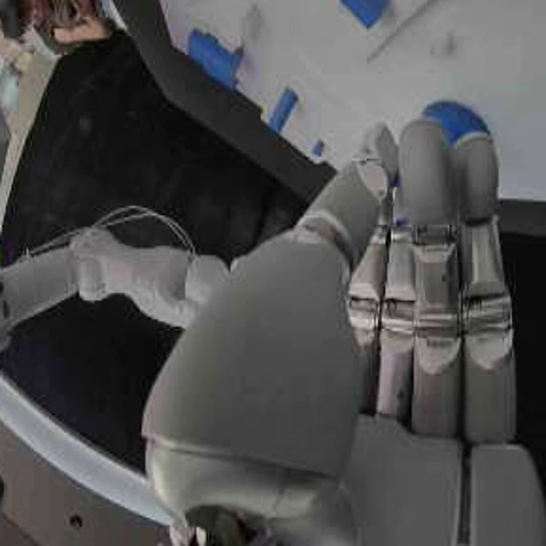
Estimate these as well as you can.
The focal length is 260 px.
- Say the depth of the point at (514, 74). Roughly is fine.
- Close to 3 in.
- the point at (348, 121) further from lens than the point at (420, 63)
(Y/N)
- Y
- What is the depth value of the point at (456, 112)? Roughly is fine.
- It's roughly 5 in from the lens.
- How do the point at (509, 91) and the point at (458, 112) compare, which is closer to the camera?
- I'd say the point at (509, 91).
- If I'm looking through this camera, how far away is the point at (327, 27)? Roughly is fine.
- 6 in from the camera.
